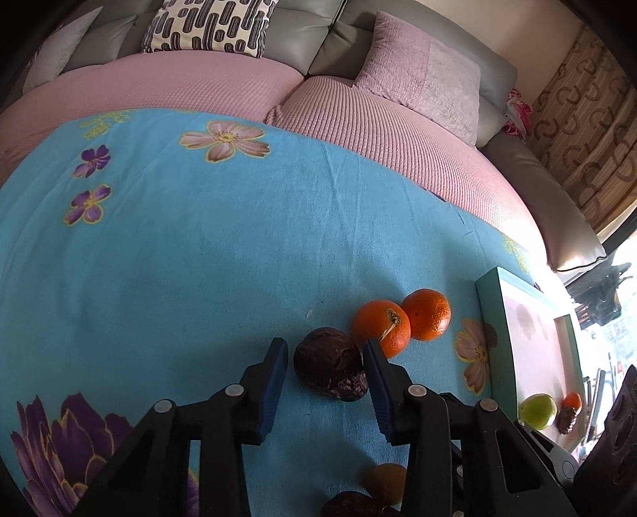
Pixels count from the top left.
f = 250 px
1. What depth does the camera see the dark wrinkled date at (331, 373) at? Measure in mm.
106 millimeters
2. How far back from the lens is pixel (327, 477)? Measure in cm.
10 centimeters
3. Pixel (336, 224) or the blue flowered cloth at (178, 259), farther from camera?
Pixel (336, 224)
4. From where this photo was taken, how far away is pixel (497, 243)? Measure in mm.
292 millimeters
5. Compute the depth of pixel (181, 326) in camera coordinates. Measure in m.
0.11 meters
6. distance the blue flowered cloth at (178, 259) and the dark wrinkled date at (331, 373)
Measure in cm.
11 centimeters
